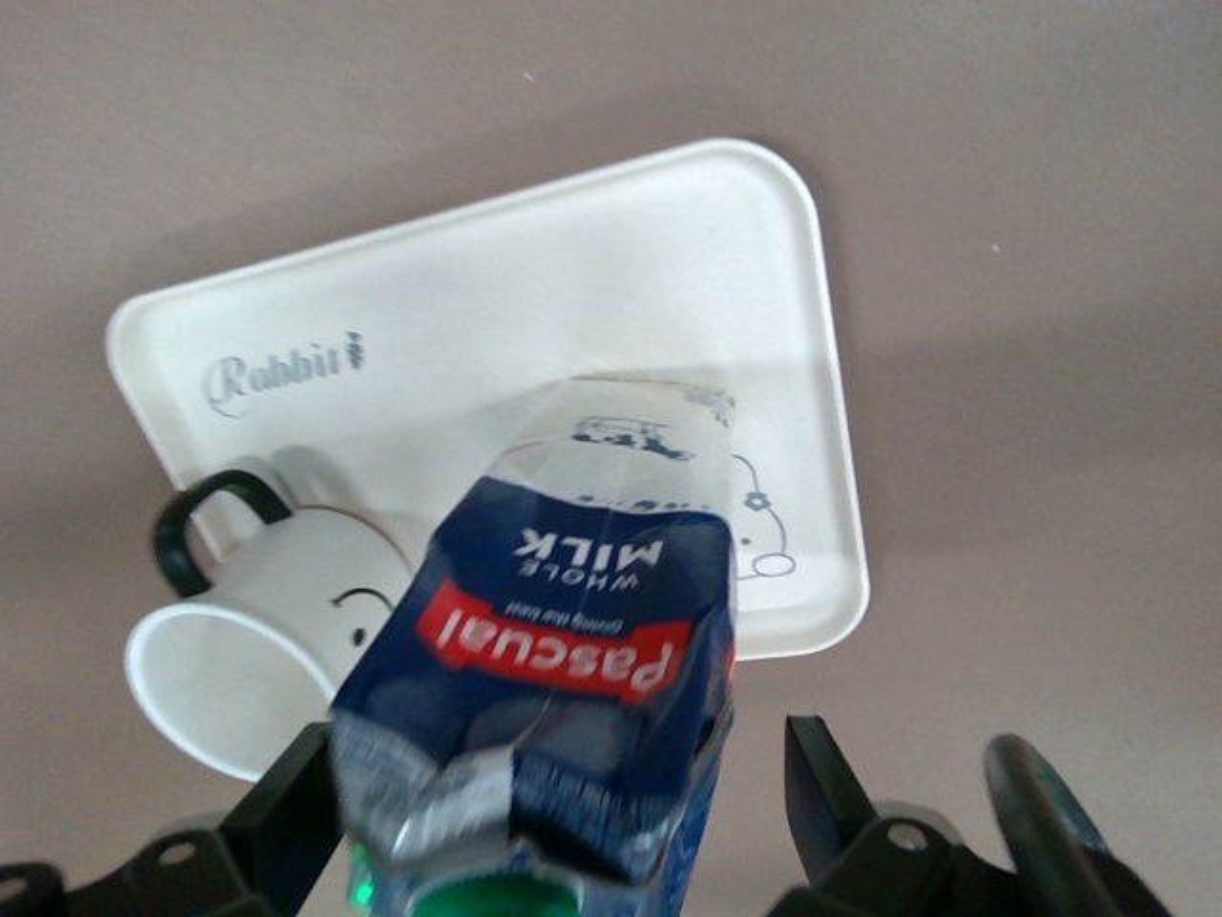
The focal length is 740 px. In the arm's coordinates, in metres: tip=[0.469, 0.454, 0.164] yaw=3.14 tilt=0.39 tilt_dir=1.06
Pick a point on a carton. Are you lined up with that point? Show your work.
Carton: at (554, 669)
Spot straight below the gripper: (663, 430)
Gap right in the image ≈ 0.003 m
Gap up in the image ≈ 0.033 m, after correcting for the viewing angle (in raw pixels, the point is below the landing spot)
Image right, in the arm's axes = (cos(yaw), sin(yaw)) = (cos(3.14), sin(3.14)) = (-1.000, 0.002)
Image up, in the arm's axes = (-sin(yaw), cos(yaw)) = (-0.002, -1.000)
Move = gap right * image right + gap up * image up = 0.003 * (-1.000, 0.002) + 0.033 * (-0.002, -1.000) = (-0.003, -0.033) m
Goal = tip + move = (0.469, 0.454) + (-0.003, -0.033) = (0.466, 0.421) m
Length of the move = sqrt((-0.003)^2 + (-0.033)^2) = 0.033 m
Lined up (within 0.02 m)? 0.033 >= 0.02, so no
